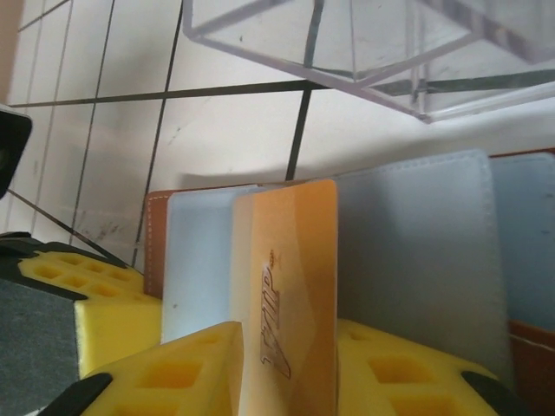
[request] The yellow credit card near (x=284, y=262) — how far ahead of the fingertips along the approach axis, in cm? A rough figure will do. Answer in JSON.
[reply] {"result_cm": 1}
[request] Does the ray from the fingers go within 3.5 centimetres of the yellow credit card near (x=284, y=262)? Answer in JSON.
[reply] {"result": true}
